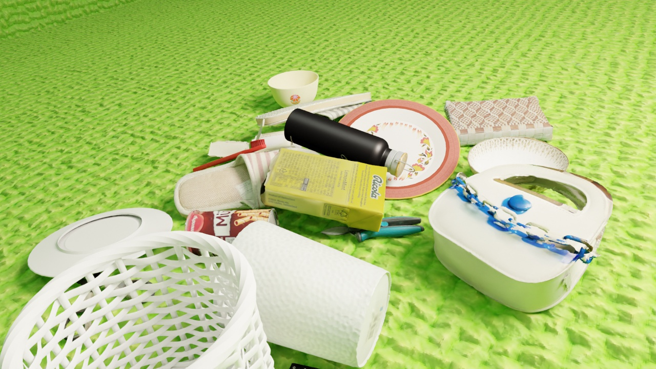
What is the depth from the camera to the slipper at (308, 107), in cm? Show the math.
Opposite edges: (256, 121), (370, 93)
Physical span across the line of sight ≈ 24.9 cm
Span in the image = √((370 - 256)² + (121 - 93)²) = 117 px
Focal length ≈ 470 px
Depth = focal length · physical span / span in the image = 470 · 24.9 / 117 = 100.0 cm
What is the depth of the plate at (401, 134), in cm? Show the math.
Opposite edges: (374, 101), (430, 192)
Physical span across the line of sight ≈ 19.0 cm
Span in the image = √((430 - 374)² + (192 - 101)²) = 107 px
Depth = focal length · physical span / span in the image = 470 · 19.0 / 107 = 83.5 cm
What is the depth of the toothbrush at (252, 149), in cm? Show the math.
Opposite edges: (193, 169), (265, 143)
Physical span across the line of sight ≈ 13.8 cm
Span in the image = √((265 - 193)² + (169 - 143)²) = 77 px
Depth = focal length · physical span / span in the image = 470 · 13.8 / 77 = 84.2 cm
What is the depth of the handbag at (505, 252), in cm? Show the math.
Opposite edges: (428, 210), (612, 210)
Physical span across the line of sight ≈ 22.9 cm
Span in the image = 612 - 428 = 184 px
Depth = focal length · physical span / span in the image = 470 · 22.9 / 184 = 58.5 cm
